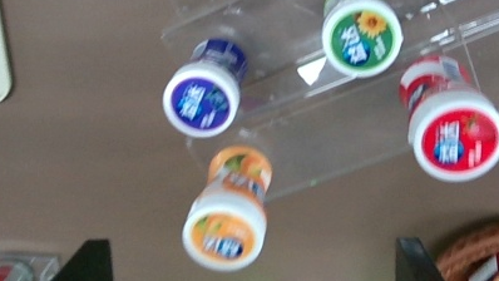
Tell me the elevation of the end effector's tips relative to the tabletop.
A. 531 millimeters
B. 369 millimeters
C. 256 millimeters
B

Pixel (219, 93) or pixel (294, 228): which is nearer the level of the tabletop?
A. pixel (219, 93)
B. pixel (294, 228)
B

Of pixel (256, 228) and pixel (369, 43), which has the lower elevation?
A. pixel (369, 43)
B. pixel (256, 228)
A

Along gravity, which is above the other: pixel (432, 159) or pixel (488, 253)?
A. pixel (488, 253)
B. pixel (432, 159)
B

